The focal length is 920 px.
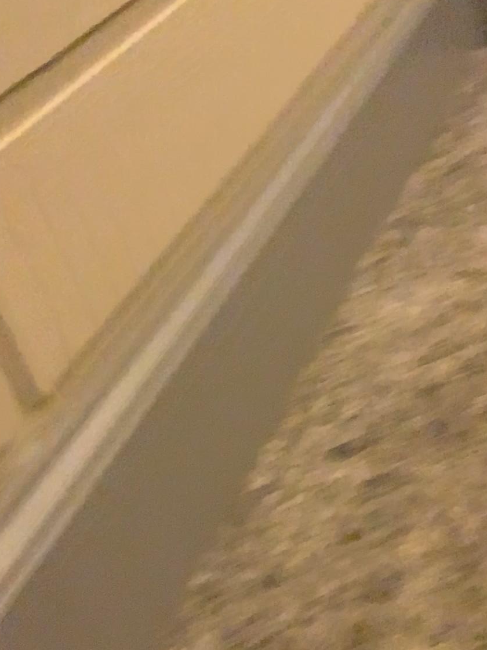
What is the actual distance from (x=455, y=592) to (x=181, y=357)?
1.47 ft

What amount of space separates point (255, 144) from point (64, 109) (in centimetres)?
48

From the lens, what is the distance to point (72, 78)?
3.56 feet

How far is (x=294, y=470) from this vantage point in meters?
1.36

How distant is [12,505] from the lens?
3.31ft

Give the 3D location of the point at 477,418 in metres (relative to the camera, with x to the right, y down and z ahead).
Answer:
(0.34, 0.14, 1.35)

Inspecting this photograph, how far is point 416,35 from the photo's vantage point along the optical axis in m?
2.10

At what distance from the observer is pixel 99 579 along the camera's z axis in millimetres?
1022

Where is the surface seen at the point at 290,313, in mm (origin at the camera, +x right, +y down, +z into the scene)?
(76, -18, 1488)

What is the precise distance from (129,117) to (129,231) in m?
0.14

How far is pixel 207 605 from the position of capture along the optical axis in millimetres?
1189

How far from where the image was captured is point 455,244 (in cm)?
178

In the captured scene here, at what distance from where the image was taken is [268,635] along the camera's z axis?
1.12 m

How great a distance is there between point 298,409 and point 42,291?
57 centimetres

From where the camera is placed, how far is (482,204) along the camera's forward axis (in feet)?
6.18

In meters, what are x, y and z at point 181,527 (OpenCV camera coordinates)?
(-0.08, 0.26, 1.20)
